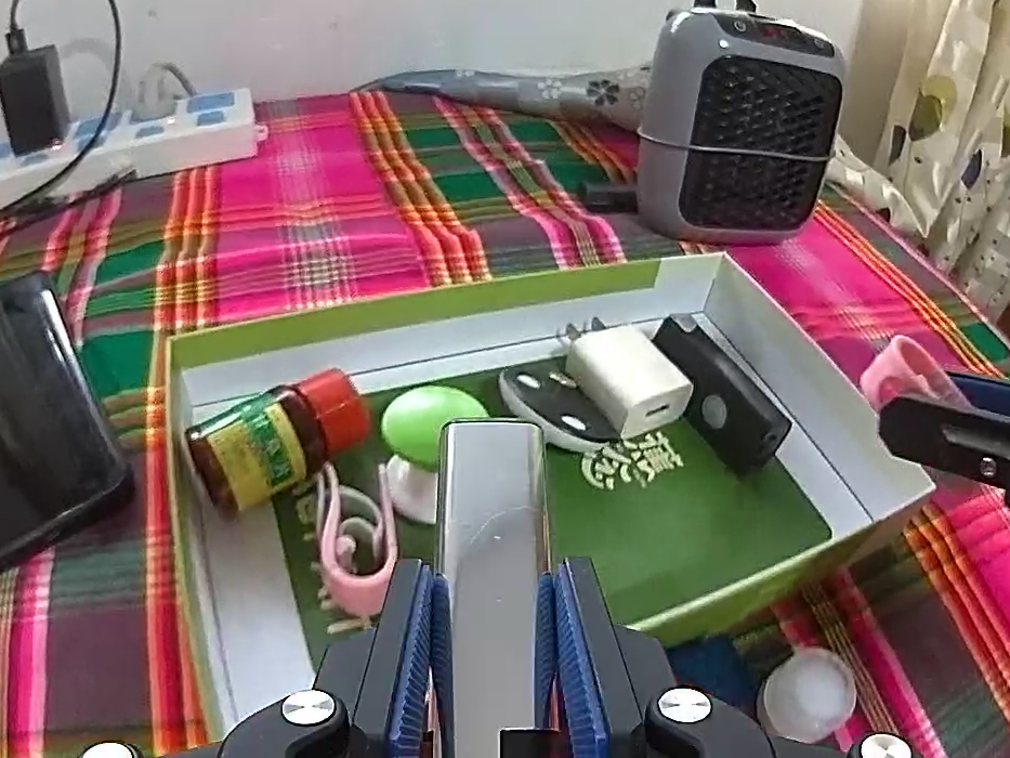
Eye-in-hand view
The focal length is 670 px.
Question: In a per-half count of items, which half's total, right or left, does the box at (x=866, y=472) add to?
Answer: right

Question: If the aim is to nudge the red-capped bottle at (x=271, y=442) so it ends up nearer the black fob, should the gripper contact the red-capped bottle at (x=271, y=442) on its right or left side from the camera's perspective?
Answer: left

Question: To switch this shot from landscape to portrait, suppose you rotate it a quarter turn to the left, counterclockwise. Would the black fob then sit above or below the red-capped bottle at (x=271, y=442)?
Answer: above

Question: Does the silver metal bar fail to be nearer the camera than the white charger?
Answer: no

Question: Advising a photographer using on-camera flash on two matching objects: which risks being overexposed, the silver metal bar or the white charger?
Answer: the silver metal bar

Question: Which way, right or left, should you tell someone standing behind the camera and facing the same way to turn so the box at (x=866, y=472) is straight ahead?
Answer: right

